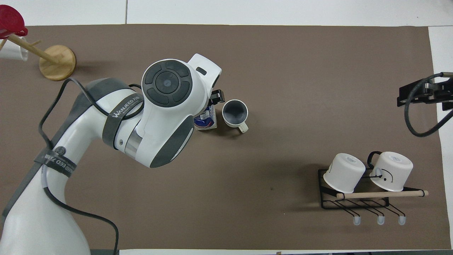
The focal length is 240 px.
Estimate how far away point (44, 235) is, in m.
0.29
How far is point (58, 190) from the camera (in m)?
0.35
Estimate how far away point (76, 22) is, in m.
0.91
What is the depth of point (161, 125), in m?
0.35
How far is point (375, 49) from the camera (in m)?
0.89
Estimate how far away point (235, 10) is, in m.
0.91
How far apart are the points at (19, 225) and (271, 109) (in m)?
0.73
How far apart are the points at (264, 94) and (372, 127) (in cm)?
39.4
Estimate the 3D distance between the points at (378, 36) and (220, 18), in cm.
58.2
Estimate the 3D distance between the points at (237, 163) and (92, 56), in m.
0.65
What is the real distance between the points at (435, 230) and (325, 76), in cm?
63.6
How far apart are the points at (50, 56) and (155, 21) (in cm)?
38.2
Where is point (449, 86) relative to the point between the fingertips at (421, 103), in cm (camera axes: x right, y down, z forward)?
-4.2, -1.7, -10.8
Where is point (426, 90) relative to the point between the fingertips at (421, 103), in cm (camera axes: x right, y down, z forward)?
-6.9, -1.4, -9.7
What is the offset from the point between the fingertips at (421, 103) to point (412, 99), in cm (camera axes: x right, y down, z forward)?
-12.8, 0.7, -14.2
